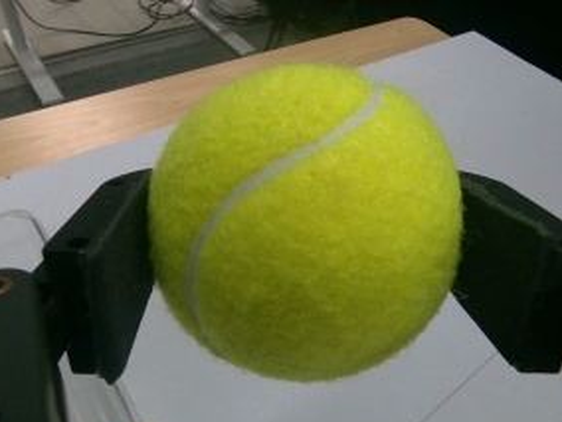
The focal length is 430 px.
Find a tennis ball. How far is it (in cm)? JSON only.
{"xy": [303, 193], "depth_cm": 7.6}
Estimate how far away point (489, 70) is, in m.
0.527
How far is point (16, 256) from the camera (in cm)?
27.4
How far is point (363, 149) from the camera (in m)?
0.078
